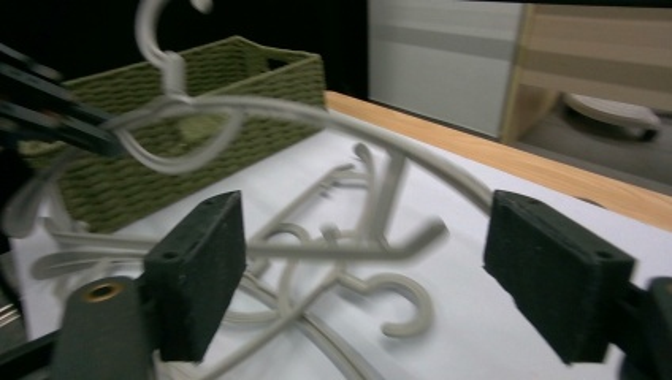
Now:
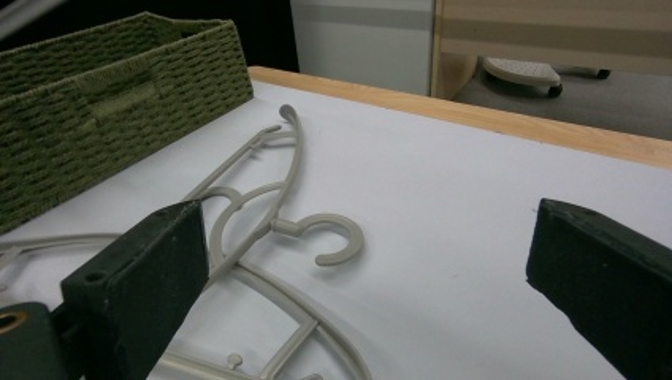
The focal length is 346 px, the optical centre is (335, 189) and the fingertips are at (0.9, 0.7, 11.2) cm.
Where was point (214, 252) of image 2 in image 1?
[282, 298]
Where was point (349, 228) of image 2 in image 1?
[418, 296]
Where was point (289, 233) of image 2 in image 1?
[356, 290]
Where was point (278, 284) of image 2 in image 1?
[339, 344]
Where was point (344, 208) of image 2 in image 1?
[415, 271]
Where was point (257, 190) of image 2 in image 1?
[326, 235]
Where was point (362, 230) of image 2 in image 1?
[431, 301]
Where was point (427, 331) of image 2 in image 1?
out of view
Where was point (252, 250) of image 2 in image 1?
[318, 303]
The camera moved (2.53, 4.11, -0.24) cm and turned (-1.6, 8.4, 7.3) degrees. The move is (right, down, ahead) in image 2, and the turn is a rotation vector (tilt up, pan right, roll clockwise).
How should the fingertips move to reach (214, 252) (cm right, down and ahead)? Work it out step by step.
Same point in image 1: (282, 298)
Lens distortion: small
Without the rotation = (282, 298) rotated by (1.6, -8.4, -7.3) degrees = (244, 300)
Parallax in y = 300 - 252 = 48 px
Pixels from centre = 300 - 189 = 111 px
Depth = (focal length · move down - pixels from centre · move ahead) / parallax = (346 · 4.11 - 111 · (-0.24)) / 48 = (1422.06 - (-26.64)) / 48 = 1448.7 / 48 = 30.2 cm
Right of the camera = (x - centre x) · depth / focal length = (214 - 335) · 30.2 / 346 = -10.6 cm
Down from the camera = (y - centre y) · depth / focal length = (252 - 189) · 30.2 / 346 = 5.5 cm
Offset = (right, down, depth) - fingertips = (-10.6, 5.5, 30.2) - (0.9, 0.7, 11.2) = (-11.5, 4.8, 19.0) cm
If I closed now, would that point be between the fingertips? no
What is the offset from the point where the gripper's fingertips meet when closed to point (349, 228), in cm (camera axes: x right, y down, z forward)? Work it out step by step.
Same point in image 1: (418, 296)
Lens distortion: small
Without the rotation = (418, 296) rotated by (1.6, -8.4, -7.3) degrees = (377, 275)
Parallax in y = 275 - 228 = 47 px
Pixels from centre = 275 - 189 = 86 px
Depth = (focal length · move down - pixels from centre · move ahead) / parallax = (346 · 4.11 - 86 · (-0.24)) / 47 = (1422.06 - (-20.64)) / 47 = 1442.7 / 47 = 30.7 cm
Right of the camera = (x - centre x) · depth / focal length = (349 - 335) · 30.7 / 346 = 1.2 cm
Down from the camera = (y - centre y) · depth / focal length = (228 - 189) · 30.7 / 346 = 3.5 cm
Offset = (right, down, depth) - fingertips = (1.2, 3.5, 30.7) - (0.9, 0.7, 11.2) = (0.3, 2.8, 19.5) cm
If I closed now, would that point be between the fingertips? no
